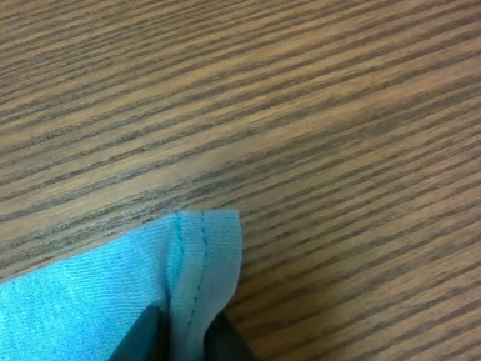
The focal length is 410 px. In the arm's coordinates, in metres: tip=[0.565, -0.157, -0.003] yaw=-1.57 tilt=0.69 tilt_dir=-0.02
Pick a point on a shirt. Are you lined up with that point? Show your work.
Shirt: at (205, 251)
Where the gripper would land, going straight down: (181, 329)
Offset right in the picture: about 0.006 m
Offset up in the picture: about 0.018 m
Picture right, in the arm's axes = (cos(yaw), sin(yaw)) = (cos(-1.57), sin(-1.57)) = (0.001, -1.000)
Picture up, in the arm's axes = (-sin(yaw), cos(yaw)) = (1.000, 0.001)
Move = offset right * picture right + offset up * picture up = 0.006 * (0.001, -1.000) + 0.018 * (1.000, 0.001) = (0.018, -0.006) m
New position = tip + move = (0.565, -0.157) + (0.018, -0.006) = (0.583, -0.163) m
Length of the move = sqrt(0.018^2 + (-0.006)^2) = 0.019 m
Lined up (within 0.02 m)? 0.019 < 0.02, so yes
